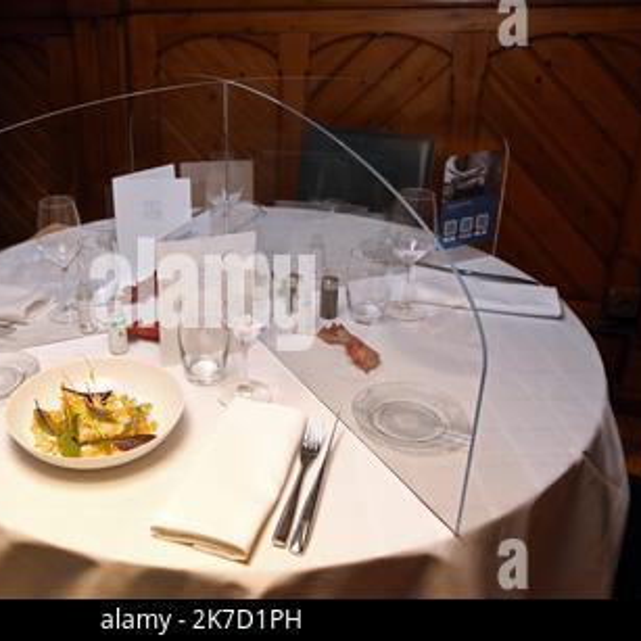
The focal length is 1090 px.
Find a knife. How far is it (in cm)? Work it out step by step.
Position in the image: (312, 497)
Opposite edges: (297, 554), (339, 416)
Apparent span = sqrt((339 - 297)^2 + (554 - 416)^2) = 144 px
Actual span ≈ 18.3 cm
Depth = focal length * actual span / apparent span = 1090 * 18.3 / 144 = 138.5 cm
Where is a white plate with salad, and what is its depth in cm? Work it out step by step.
Position in the image: (95, 412)
Opposite edges: (7, 422), (182, 401)
Apparent span = sqrt((182 - 7)^2 + (422 - 401)^2) = 176 px
Actual span ≈ 25.9 cm
Depth = focal length * actual span / apparent span = 1090 * 25.9 / 176 = 160.4 cm
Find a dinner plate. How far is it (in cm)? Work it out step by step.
Position in the image: (109, 378)
Opposite edges: (7, 414), (182, 395)
Apparent span = sqrt((182 - 7)^2 + (414 - 395)^2) = 176 px
Actual span ≈ 27.1 cm
Depth = focal length * actual span / apparent span = 1090 * 27.1 / 176 = 167.8 cm
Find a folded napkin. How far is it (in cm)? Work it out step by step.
Position in the image: (234, 481)
Opposite edges: (193, 545), (282, 406)
Apparent span = sqrt((282 - 193)^2 + (545 - 406)^2) = 165 px
Actual span ≈ 22.2 cm
Depth = focal length * actual span / apparent span = 1090 * 22.2 / 165 = 146.7 cm
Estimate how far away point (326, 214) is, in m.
2.071
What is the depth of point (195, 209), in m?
2.177
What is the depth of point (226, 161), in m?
2.271
